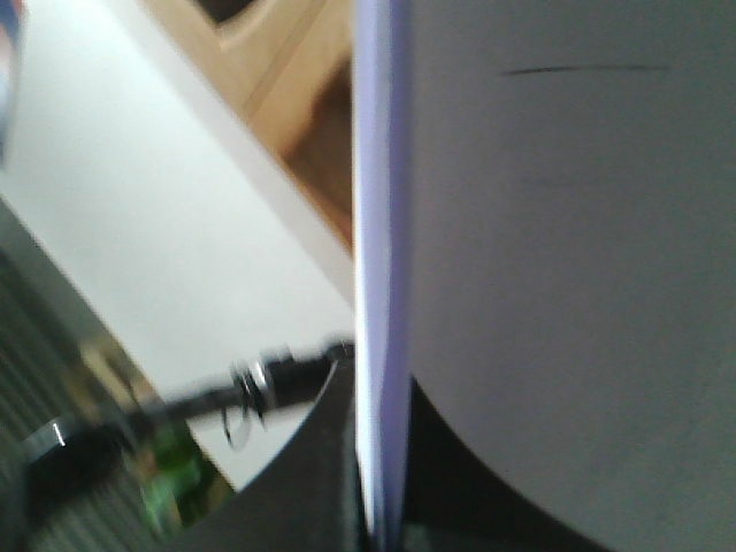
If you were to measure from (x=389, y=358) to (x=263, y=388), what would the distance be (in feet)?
1.74

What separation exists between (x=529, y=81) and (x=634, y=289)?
70 mm

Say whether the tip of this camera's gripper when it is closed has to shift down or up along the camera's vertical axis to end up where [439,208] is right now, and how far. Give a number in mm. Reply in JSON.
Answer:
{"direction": "up", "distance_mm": 44}

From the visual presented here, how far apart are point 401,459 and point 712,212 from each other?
0.12 meters

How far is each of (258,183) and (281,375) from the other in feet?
1.73

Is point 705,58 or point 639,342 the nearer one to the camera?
point 705,58

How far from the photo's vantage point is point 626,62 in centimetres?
15.8

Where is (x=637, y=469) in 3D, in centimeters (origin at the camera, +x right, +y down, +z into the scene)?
(9.3, 7.4, 20.0)

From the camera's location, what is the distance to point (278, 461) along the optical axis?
79 millimetres

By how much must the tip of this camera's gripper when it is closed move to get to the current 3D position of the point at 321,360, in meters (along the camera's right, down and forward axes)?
(-0.056, 0.087, 0.527)

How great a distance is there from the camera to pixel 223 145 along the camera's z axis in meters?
1.02

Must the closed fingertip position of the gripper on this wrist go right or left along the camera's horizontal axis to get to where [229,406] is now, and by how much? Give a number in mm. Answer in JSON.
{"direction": "left", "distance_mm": 143}

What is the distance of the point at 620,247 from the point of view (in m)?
0.17

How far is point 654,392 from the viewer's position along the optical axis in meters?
0.19

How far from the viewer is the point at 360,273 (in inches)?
3.44

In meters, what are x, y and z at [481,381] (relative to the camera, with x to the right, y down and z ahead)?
(0.031, 0.035, 0.159)

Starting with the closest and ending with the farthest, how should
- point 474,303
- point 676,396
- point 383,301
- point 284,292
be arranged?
1. point 383,301
2. point 474,303
3. point 676,396
4. point 284,292

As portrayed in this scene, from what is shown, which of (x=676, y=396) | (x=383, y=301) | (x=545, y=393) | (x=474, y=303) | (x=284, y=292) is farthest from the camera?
(x=284, y=292)

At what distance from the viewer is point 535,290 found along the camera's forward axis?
0.15 m

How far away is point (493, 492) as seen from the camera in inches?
2.96

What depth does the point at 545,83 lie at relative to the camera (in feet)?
0.52

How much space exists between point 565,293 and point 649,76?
2.50 inches

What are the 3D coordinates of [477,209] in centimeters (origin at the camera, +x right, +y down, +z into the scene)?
(2.9, -1.3, 15.5)

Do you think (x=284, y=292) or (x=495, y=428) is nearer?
(x=495, y=428)

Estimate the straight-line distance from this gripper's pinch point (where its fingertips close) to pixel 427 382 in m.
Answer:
0.03

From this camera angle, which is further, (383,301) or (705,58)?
(705,58)
